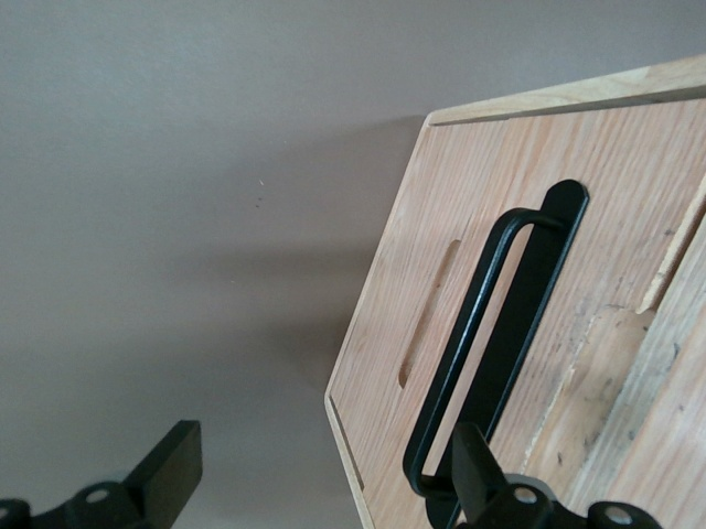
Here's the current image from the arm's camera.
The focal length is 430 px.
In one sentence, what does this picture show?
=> It shows a black gripper near a black pull handle fixed to a pale wooden panel, against a plain grey background.
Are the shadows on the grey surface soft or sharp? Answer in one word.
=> Soft
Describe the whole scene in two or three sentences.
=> A light wooden panel with a raised edge sits at an angle on the right, with a black handle on a flat backing plate attached to it and a narrow slot beside the handle. The rest of the view is a plain grey surface with soft shadows and a few small specks. Two black gripper fingers reach in from the bottom edge.
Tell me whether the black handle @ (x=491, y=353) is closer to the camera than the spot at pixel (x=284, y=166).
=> Yes
